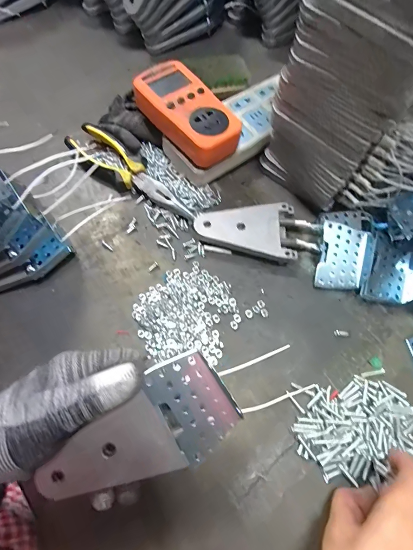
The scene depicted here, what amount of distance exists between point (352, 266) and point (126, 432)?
0.266 m

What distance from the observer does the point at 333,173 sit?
0.319 m

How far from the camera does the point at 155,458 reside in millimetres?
211

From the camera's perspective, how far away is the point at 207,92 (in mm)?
352

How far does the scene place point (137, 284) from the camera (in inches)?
13.04

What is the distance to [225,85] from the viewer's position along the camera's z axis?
44.1 centimetres

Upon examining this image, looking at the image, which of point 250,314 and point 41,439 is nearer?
point 41,439

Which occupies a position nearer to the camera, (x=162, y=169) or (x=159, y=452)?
(x=159, y=452)

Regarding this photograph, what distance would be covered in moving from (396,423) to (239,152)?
316 millimetres

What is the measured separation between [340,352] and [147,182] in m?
0.277

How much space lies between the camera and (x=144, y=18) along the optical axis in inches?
17.52

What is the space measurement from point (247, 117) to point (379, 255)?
8.87 inches

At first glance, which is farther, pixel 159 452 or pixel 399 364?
pixel 399 364

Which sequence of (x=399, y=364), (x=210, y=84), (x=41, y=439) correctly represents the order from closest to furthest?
(x=41, y=439), (x=399, y=364), (x=210, y=84)

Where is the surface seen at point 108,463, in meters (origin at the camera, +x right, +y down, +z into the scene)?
(-0.065, 0.125, 0.207)

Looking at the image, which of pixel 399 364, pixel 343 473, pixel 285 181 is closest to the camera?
pixel 343 473

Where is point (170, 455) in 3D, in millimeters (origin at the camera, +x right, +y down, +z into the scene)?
(-24, 122, 212)

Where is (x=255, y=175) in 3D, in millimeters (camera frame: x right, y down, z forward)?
(62, -126, 397)

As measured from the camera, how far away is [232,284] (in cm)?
33.3

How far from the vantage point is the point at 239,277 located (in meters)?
0.337

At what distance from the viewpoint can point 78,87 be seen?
0.654 meters

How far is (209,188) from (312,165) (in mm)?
119

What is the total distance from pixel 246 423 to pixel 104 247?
0.229 m
